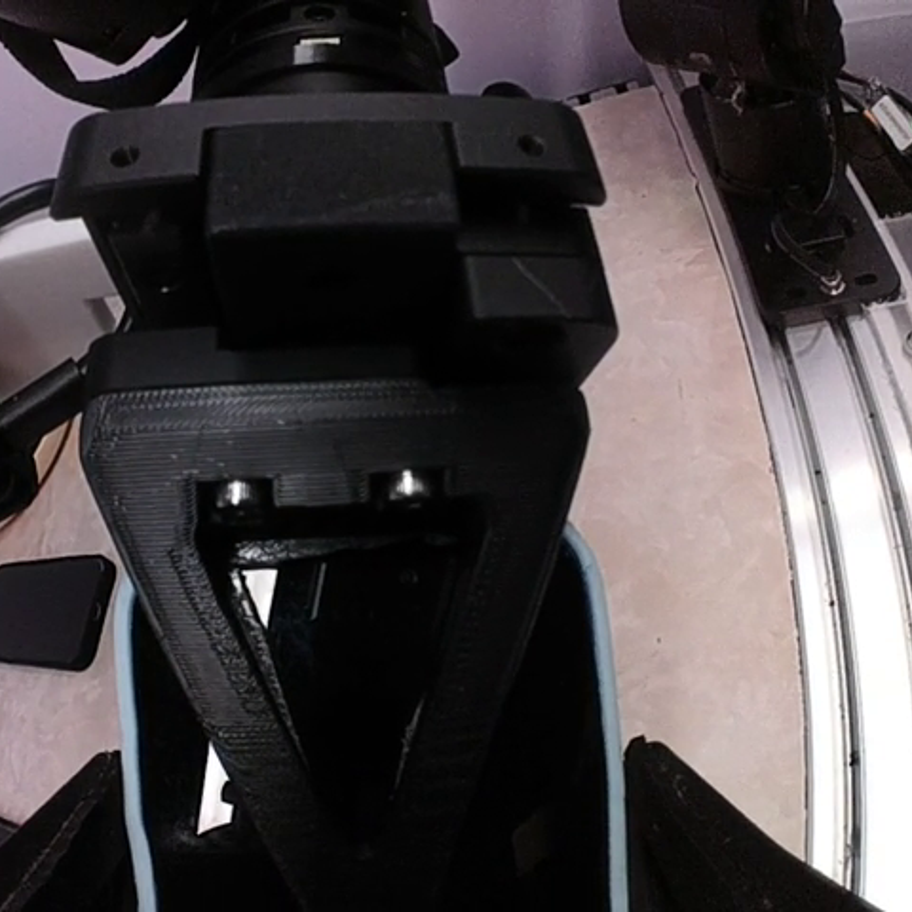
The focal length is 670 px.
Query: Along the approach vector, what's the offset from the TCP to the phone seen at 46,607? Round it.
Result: About 10 inches.
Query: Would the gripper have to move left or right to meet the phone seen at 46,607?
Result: Left.
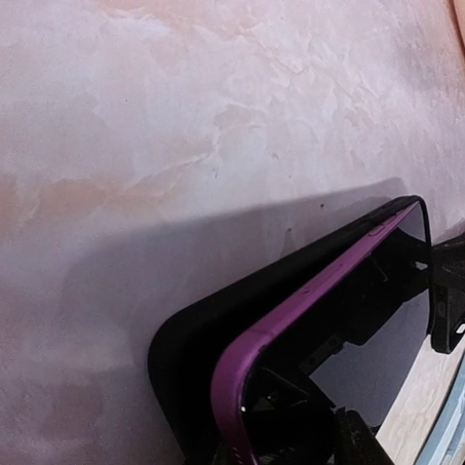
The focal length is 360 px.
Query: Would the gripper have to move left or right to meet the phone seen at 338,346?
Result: Right.
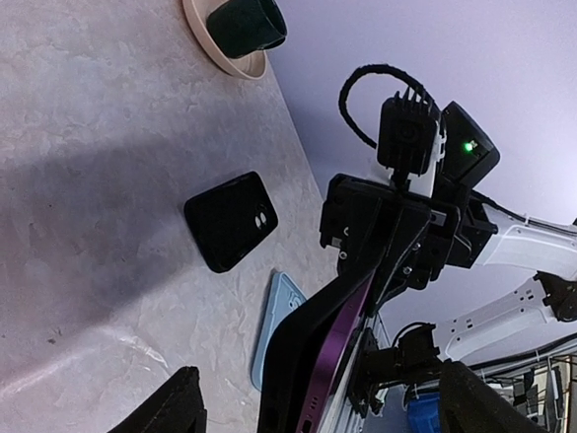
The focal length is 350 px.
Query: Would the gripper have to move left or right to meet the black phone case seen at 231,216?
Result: Left.
